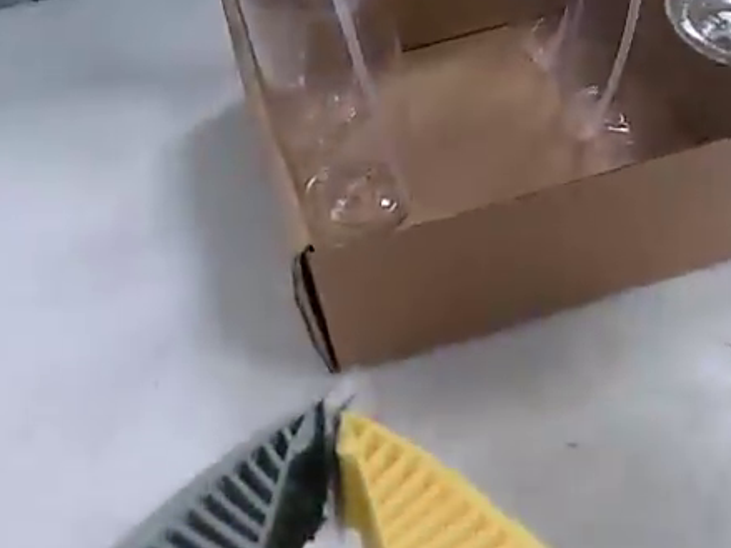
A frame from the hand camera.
I want to know how far the spot at 420,378 is from the camera. (Unit: mm) Roughly is fine.

254

hey which is further back, the spot at 432,65 or the spot at 367,472

spot at 432,65

Where along the depth axis is the spot at 232,235, counting from the camera in mm? Roughly is fine.

315

In this picture, how far from the camera is the spot at 467,90 in mm? Roughly is fine.

358

Less than 600 mm from the camera: is that where the spot at 392,330 is? Write 1 for yes and 0 for no.

1

I want to know how far the spot at 467,90 is from the spot at 392,330. (Unit: mm) Roughly is fine.

157

From the camera, how far is the spot at 218,164 in mm? Roughly is fine.

349

I want to know how far the spot at 232,235 is from the spot at 218,164. (Unit: mm) Roughly is fine.

49

